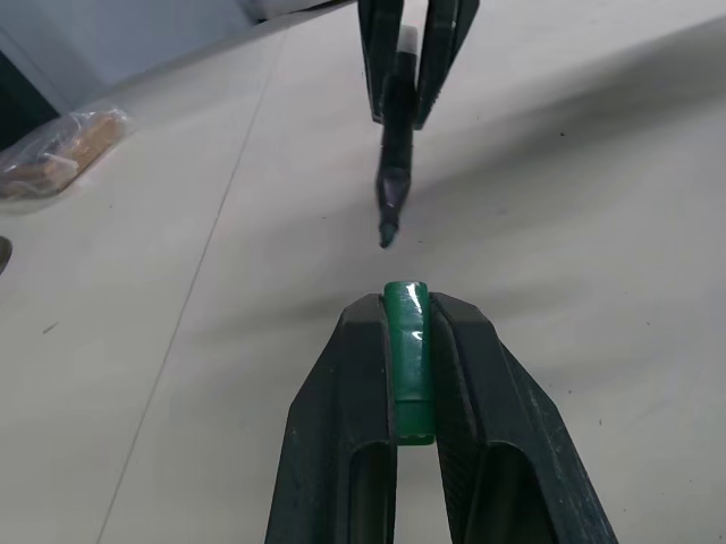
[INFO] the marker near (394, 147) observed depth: 132 mm
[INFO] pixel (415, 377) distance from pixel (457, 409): 18 mm
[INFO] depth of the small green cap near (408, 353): 87 mm
